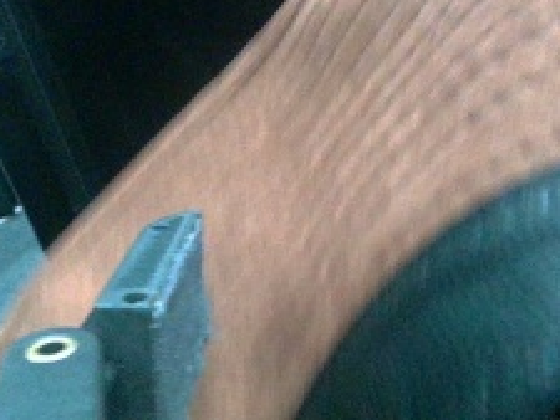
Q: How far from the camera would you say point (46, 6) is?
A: 4.6 feet.
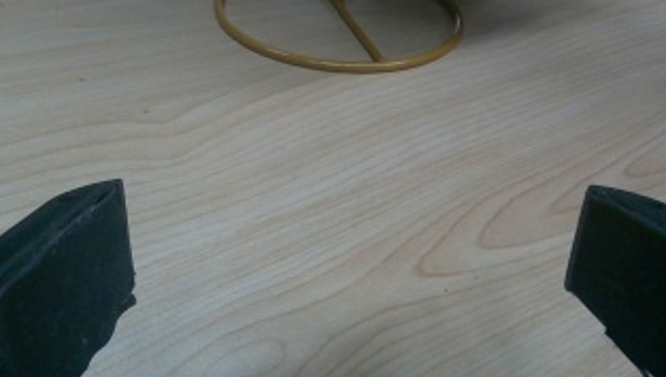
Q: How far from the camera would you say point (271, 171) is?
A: 0.6 feet.
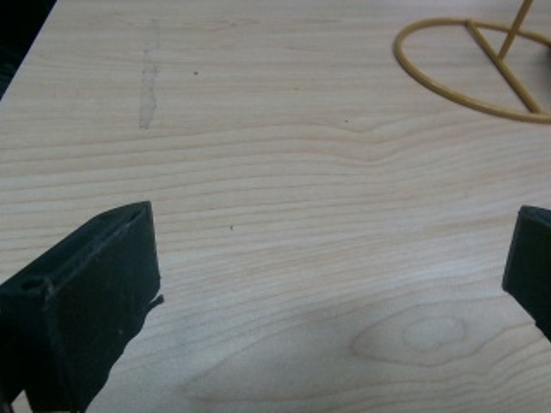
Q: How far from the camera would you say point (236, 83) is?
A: 0.8 feet.
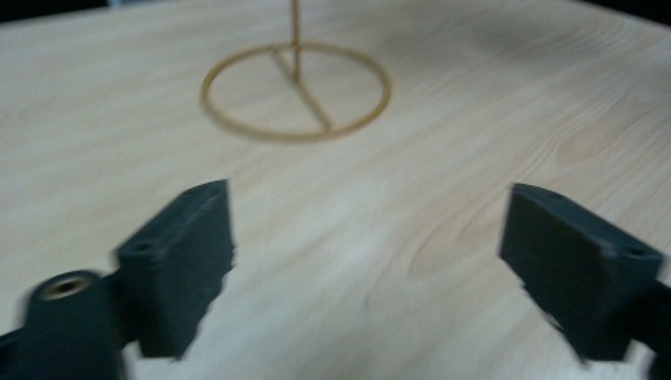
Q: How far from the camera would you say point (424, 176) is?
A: 0.7 feet.
